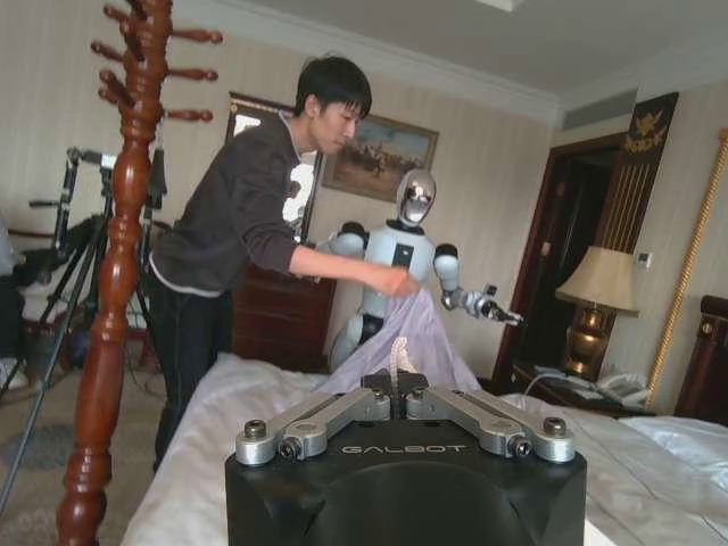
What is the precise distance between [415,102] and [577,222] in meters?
1.604

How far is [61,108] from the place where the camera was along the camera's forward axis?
9.947ft

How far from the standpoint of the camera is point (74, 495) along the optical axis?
106.8cm

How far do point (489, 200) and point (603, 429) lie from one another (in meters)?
2.433

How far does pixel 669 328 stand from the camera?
7.443 feet

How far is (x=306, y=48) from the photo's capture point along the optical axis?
3258 mm

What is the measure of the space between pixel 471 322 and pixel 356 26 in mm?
2450

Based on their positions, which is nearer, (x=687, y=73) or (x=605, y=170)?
(x=687, y=73)

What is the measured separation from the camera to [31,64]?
2.961 metres

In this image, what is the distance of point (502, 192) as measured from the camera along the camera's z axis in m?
3.686

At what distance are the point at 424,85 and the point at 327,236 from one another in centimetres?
138.5

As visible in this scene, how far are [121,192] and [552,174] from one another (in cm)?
337.0

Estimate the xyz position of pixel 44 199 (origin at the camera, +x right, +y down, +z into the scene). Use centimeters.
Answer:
(-224.5, -55.6, 309.3)

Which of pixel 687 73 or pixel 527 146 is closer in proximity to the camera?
pixel 687 73

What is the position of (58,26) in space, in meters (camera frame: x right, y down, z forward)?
(-2.053, -1.684, 2.958)

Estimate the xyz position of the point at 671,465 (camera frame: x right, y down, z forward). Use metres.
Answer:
(0.951, 0.582, 1.385)

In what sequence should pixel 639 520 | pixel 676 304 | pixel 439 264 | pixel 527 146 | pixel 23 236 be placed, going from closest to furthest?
pixel 639 520, pixel 439 264, pixel 676 304, pixel 23 236, pixel 527 146

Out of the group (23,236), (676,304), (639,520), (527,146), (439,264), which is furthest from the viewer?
(527,146)

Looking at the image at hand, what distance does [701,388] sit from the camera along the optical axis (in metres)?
2.007

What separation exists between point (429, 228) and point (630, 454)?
246.6cm

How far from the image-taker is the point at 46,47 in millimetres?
2962

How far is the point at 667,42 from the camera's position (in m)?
2.488
